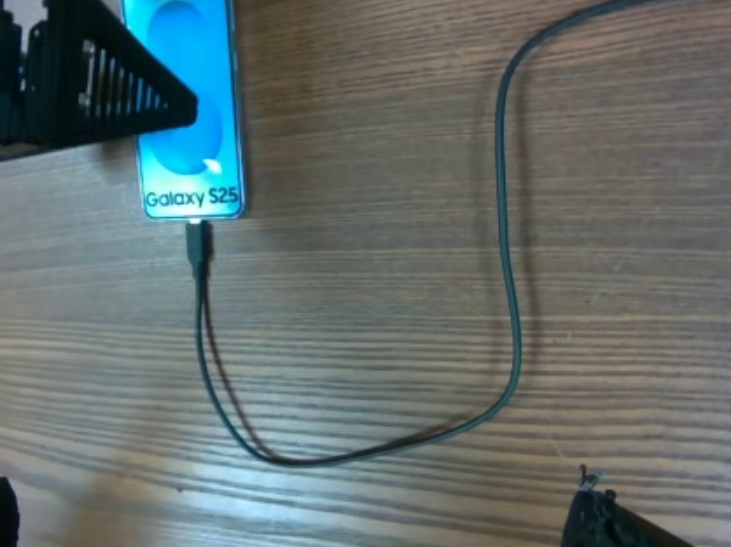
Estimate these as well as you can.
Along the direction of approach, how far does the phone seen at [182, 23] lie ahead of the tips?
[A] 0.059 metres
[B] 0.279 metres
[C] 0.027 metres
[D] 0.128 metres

[B]

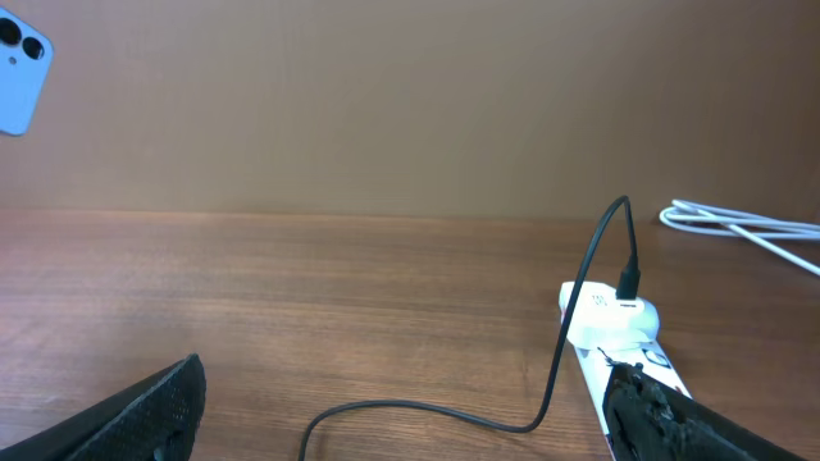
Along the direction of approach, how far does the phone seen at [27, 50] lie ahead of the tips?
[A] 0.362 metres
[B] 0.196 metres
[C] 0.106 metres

[B]

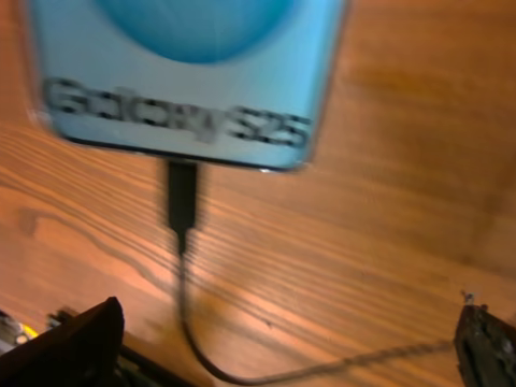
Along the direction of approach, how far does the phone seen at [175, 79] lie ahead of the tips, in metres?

0.013 metres.

